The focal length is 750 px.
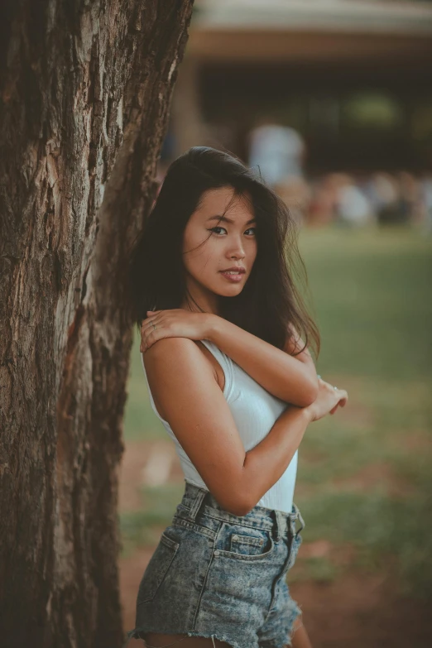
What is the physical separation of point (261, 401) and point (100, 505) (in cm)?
89

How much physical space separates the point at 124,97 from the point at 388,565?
277 centimetres

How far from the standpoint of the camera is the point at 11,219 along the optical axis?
5.40ft

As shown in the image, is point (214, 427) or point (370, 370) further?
point (370, 370)

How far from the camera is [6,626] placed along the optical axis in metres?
2.01

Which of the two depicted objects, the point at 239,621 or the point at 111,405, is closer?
the point at 239,621

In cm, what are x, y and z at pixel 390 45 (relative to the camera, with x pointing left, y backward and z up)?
(-453, -1944, 722)

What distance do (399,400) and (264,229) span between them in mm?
4590

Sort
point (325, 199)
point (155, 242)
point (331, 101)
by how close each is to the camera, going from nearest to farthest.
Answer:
point (155, 242)
point (325, 199)
point (331, 101)

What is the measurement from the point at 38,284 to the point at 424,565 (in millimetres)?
2757

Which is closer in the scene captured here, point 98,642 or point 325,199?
point 98,642

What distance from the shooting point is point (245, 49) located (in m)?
19.6

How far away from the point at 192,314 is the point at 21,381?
17.6 inches

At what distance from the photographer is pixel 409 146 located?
24.0 meters

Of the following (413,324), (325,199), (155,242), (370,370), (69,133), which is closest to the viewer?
(69,133)

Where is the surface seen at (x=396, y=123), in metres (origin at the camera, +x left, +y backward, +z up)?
(-5.86, -24.25, 6.49)

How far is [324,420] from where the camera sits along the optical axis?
586cm

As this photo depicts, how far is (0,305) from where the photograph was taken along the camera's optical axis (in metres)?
1.73

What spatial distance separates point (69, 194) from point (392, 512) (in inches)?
127

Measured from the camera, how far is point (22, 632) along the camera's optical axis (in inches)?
80.8

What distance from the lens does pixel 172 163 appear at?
6.55ft

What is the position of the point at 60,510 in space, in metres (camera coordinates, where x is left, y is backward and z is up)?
(0.48, -2.29, -0.57)

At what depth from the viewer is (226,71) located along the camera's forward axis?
2222cm
